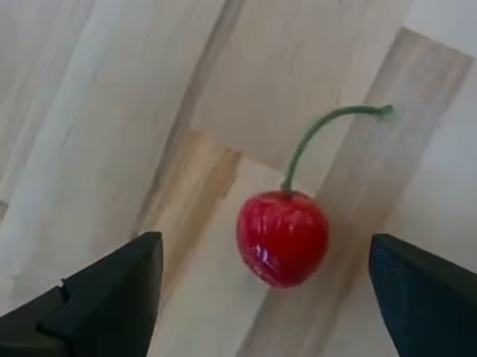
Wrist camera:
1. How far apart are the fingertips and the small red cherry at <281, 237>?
1 cm.
